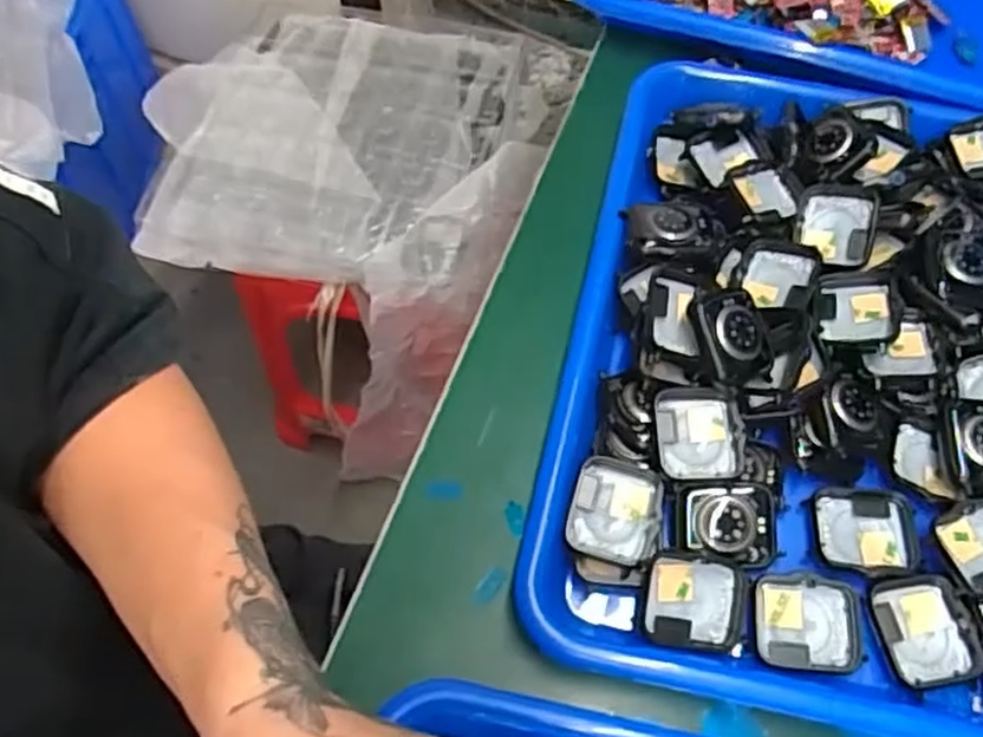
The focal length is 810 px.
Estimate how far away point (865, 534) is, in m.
0.344
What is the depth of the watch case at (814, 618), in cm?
33.2
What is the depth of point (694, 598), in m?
0.331
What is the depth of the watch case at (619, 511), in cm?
34.5
